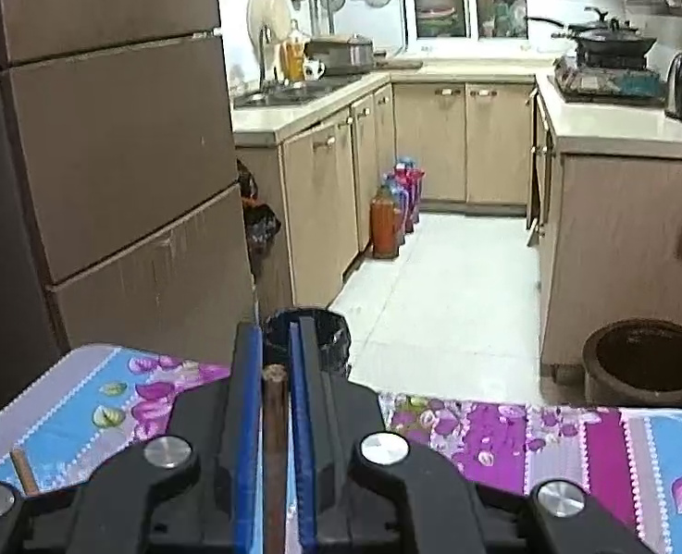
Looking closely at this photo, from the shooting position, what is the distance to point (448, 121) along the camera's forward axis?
2875 millimetres

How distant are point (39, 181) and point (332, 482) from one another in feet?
2.715

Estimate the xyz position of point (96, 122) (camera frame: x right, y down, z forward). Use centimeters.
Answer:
(-39.5, -24.6, 83.7)

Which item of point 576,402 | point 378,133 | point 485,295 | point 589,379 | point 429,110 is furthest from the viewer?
point 429,110

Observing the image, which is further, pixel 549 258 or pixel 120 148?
pixel 549 258

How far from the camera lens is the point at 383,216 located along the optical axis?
2.633 meters

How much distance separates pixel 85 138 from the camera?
82.1cm

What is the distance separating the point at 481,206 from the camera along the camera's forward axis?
3.064 m

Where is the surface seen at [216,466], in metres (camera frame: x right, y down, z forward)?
(-0.018, 0.029, 0.080)

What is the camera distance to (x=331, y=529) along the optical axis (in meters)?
0.072

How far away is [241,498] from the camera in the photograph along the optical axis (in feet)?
0.252

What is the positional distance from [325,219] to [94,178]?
49.95 inches

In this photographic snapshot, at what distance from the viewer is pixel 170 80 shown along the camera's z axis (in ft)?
3.256

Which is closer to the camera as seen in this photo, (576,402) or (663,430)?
(663,430)

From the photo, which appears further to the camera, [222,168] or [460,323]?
[460,323]

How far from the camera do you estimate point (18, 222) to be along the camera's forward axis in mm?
787

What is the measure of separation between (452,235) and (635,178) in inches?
61.52

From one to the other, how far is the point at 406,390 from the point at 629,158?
972 millimetres

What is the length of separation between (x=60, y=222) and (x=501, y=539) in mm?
872

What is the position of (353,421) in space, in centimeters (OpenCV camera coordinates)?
(0.2, 2.4, 9.4)

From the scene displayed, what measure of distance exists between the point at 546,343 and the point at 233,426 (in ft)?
5.697

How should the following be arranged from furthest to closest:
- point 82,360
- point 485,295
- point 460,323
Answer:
point 485,295
point 460,323
point 82,360

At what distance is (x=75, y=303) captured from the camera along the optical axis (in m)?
0.855
